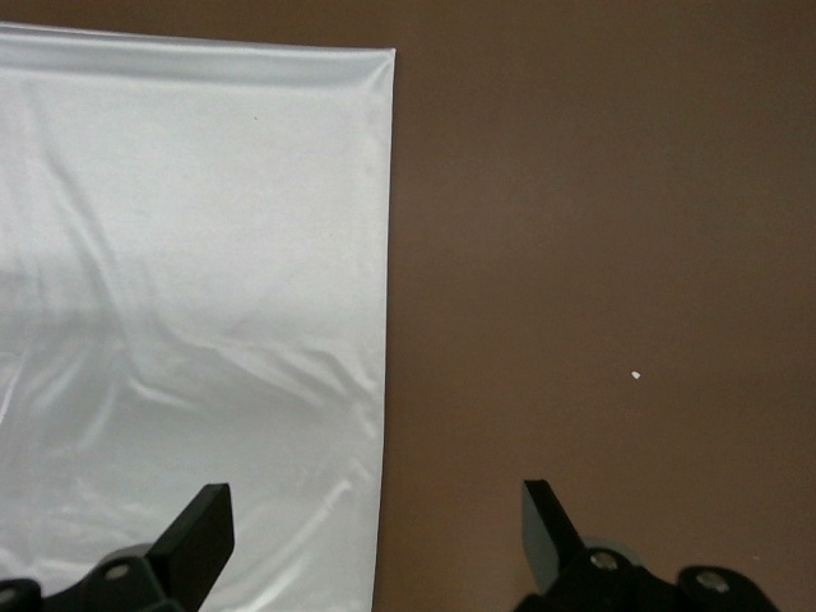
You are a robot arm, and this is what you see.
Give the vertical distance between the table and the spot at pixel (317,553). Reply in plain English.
Its height is 0.0 cm.

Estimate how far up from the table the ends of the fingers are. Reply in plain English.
The drop is 41.1 cm.

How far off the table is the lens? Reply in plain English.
The camera is at 56.6 cm.

